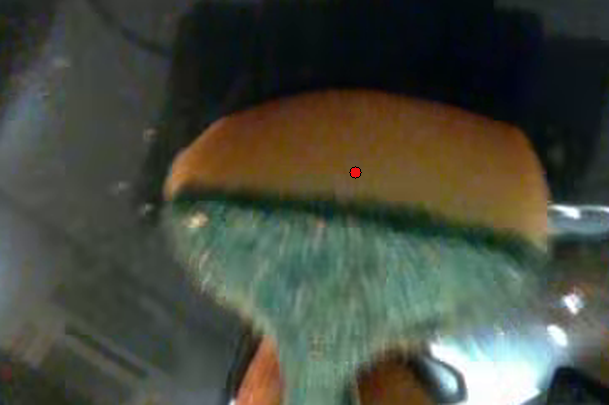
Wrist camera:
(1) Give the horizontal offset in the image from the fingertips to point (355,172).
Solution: Right 1.1 cm
